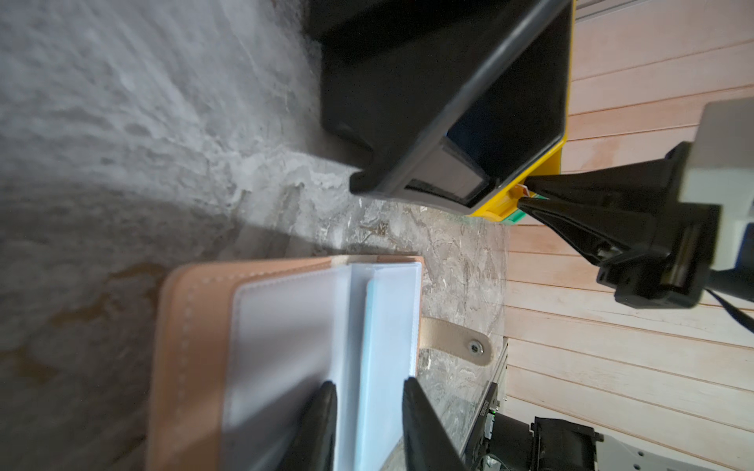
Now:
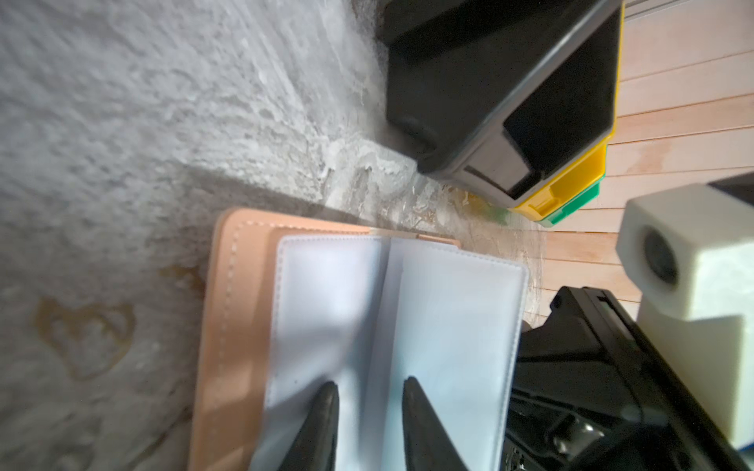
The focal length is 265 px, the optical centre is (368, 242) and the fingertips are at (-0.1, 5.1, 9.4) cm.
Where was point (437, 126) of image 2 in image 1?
[373, 139]
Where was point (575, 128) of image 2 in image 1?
[527, 135]
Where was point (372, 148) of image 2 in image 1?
[303, 161]
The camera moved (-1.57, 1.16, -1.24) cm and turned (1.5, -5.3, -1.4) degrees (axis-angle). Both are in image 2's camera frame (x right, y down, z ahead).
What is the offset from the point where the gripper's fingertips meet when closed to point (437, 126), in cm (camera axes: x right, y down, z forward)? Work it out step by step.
Same point in image 1: (373, 139)
Lens distortion: small
With the camera's turn undone = (373, 139) rotated by (-1.5, 5.3, 1.4) degrees = (400, 147)
Shift in x = 400 - 437 = -37 px
Pixels from centre = 400 - 368 = 32 px
Depth = (focal length * move right - pixels from centre * move ahead) / shift = (265 * (-1.57) - 32 * (-1.24)) / (-37) = (-416.05 - (-39.68)) / (-37) = -376.37 / (-37) = 10.2 cm
Right of the camera ~ 2.7 cm
Down from the camera ~ -4.2 cm
Offset = (right, down, depth) - fingertips = (2.7, -4.2, 10.2) - (-0.1, 5.1, 9.4) = (2.8, -9.3, 0.8) cm
If I closed now, would that point be between the fingertips? no
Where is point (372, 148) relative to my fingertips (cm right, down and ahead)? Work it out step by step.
Same point in image 1: (303, 161)
Lens distortion: small
With the camera's turn undone = (303, 161) rotated by (-1.5, 5.3, 1.4) degrees = (331, 169)
Shift in x = 331 - 372 = -41 px
Pixels from centre = 331 - 368 = -37 px
Depth = (focal length * move right - pixels from centre * move ahead) / shift = (265 * (-1.57) - (-37) * (-1.24)) / (-41) = (-416.05 - 45.88) / (-41) = -461.93 / (-41) = 11.3 cm
Right of the camera ~ 0.1 cm
Down from the camera ~ -3.8 cm
Offset = (right, down, depth) - fingertips = (0.1, -3.8, 11.3) - (-0.1, 5.1, 9.4) = (0.2, -8.9, 1.9) cm
If I closed now, would that point be between the fingertips? no
